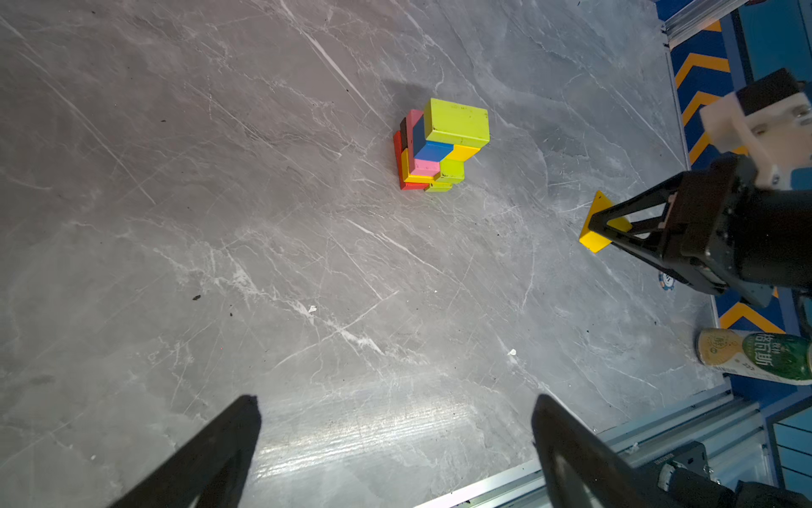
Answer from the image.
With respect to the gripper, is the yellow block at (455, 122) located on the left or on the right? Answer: right
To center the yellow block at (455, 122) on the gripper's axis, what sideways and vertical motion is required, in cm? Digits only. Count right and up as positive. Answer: [6, 7]
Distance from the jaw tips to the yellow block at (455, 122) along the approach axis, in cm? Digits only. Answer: 21
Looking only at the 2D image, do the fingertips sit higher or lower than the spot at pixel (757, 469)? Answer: higher
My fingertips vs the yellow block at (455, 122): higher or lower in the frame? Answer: lower
